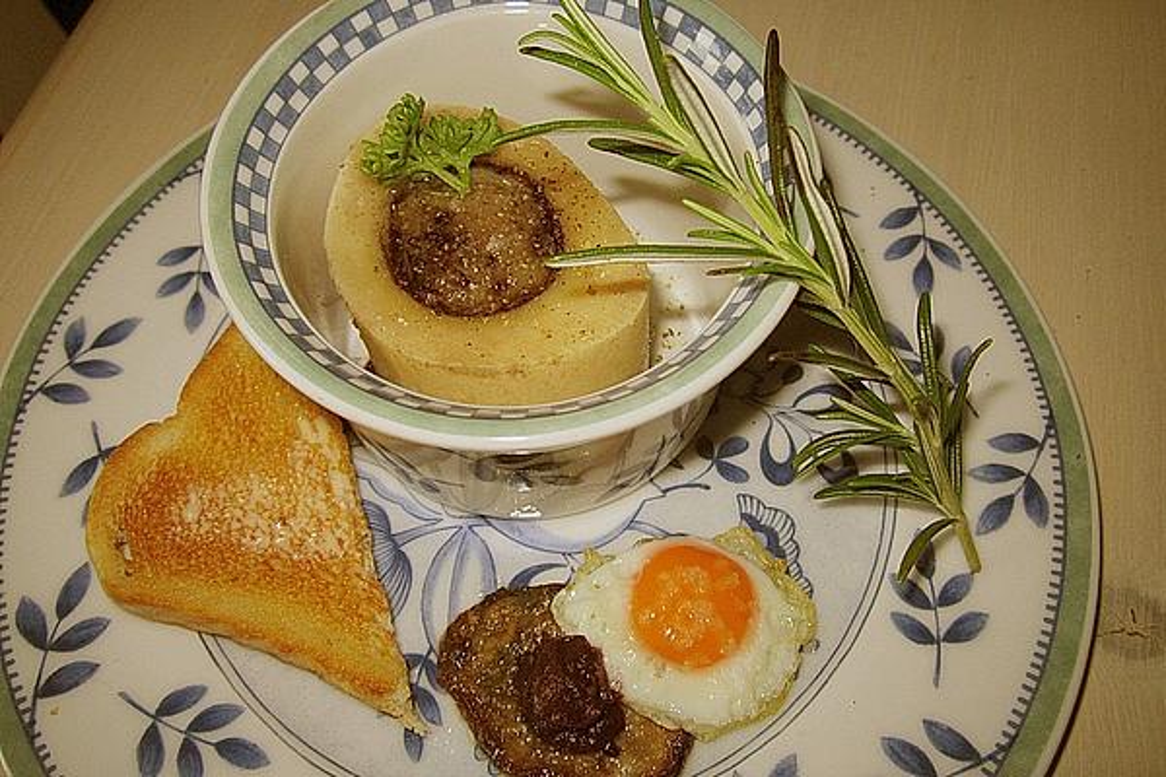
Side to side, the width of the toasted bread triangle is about 6.0 cm.
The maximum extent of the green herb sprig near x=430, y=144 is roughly 3.2 cm.
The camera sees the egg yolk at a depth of 38.3 cm.
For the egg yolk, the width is 2.7 cm.
